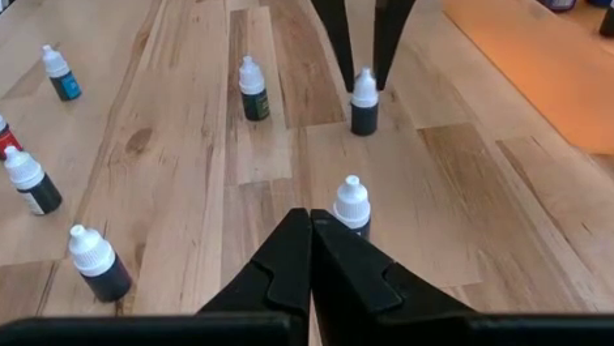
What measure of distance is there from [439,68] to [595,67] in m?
0.126

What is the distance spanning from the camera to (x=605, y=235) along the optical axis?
0.228 m

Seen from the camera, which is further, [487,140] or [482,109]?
[482,109]

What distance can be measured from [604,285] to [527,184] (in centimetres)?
6.5

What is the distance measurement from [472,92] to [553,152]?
75mm

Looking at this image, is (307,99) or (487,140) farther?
(307,99)

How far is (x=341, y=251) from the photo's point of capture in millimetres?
81

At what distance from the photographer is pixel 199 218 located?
0.819 ft

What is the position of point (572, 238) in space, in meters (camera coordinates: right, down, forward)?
(0.132, 0.032, 0.227)

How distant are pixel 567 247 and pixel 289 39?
0.285 meters

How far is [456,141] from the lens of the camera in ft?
0.935

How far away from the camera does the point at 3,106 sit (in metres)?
0.356

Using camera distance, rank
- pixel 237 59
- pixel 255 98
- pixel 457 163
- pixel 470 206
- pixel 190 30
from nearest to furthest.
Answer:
1. pixel 470 206
2. pixel 457 163
3. pixel 255 98
4. pixel 237 59
5. pixel 190 30

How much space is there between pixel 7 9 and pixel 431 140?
0.587m

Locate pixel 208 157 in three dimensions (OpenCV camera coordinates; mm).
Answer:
(-68, -11, 289)

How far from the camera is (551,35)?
0.264m

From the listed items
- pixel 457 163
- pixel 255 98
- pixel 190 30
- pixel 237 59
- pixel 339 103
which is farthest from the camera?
pixel 190 30

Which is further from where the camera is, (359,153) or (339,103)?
(339,103)

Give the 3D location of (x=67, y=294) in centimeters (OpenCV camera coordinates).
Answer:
(-12.6, 6.4, 21.5)

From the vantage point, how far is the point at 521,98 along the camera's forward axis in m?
0.314

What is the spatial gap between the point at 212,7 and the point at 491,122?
13.30 inches

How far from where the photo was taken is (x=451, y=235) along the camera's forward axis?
0.761 feet

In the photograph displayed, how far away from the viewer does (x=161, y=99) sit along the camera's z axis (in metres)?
0.346
